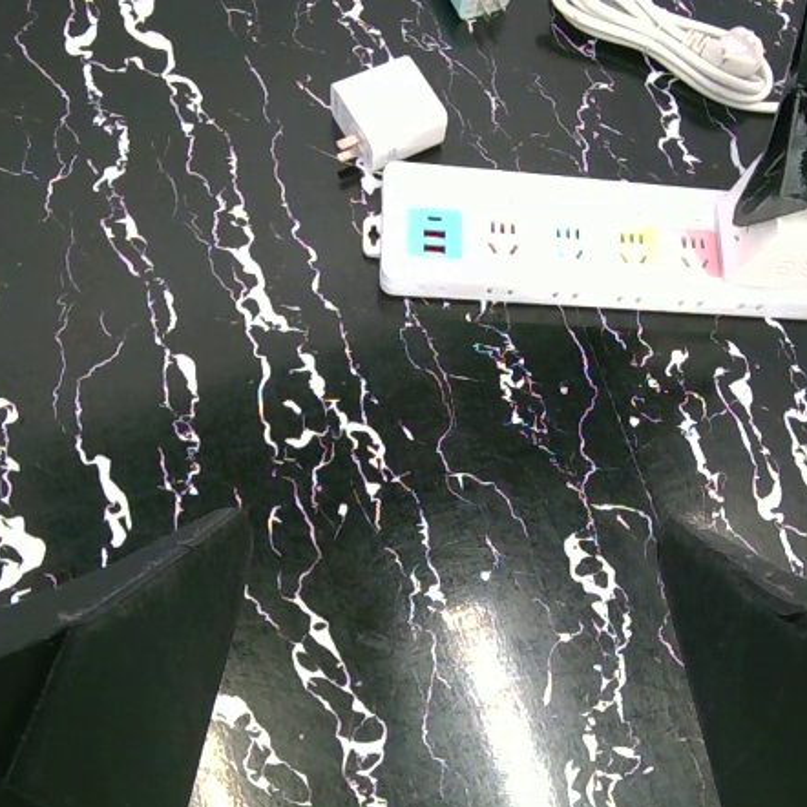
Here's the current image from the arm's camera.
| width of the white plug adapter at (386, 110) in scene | 0.063 m. |
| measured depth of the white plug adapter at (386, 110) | 0.443 m. |
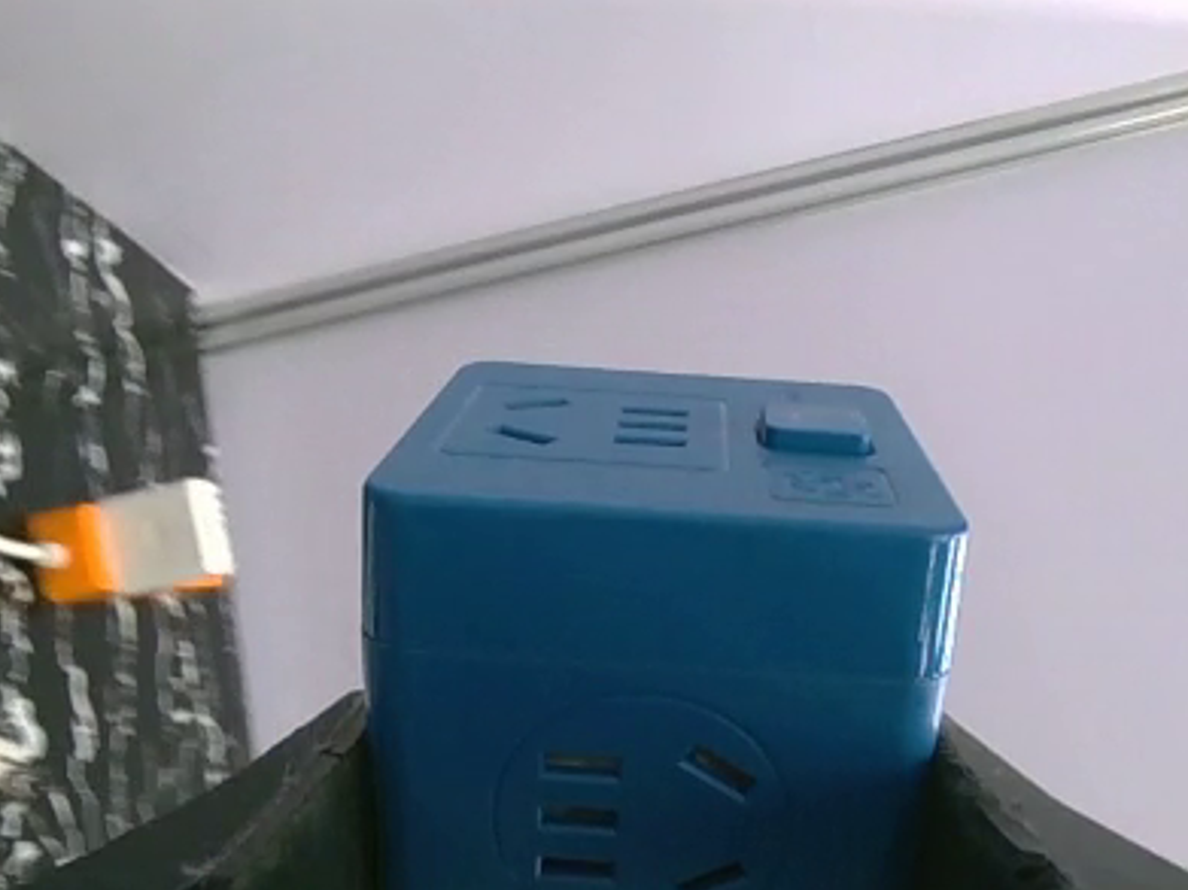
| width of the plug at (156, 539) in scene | 0.057 m. |
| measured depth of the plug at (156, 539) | 0.651 m. |
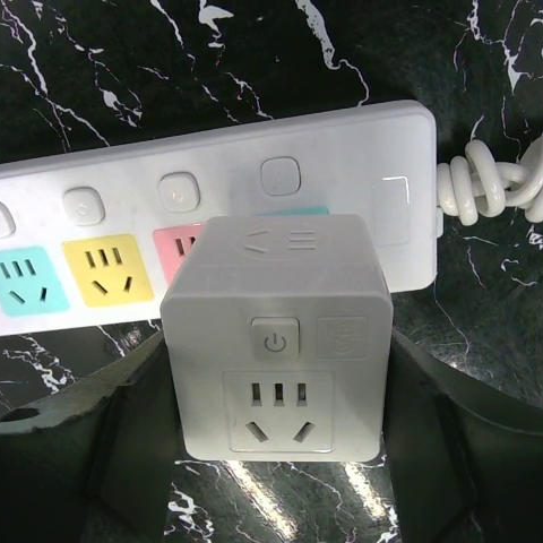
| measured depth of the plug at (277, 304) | 0.110 m. |
